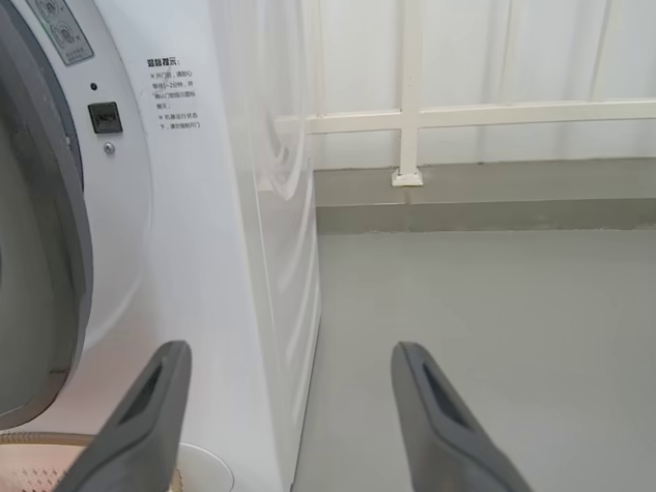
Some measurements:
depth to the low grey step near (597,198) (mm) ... 1247
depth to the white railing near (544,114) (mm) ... 1310
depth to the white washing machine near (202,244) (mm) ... 417
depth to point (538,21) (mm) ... 1302
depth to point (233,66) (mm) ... 382
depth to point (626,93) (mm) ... 1338
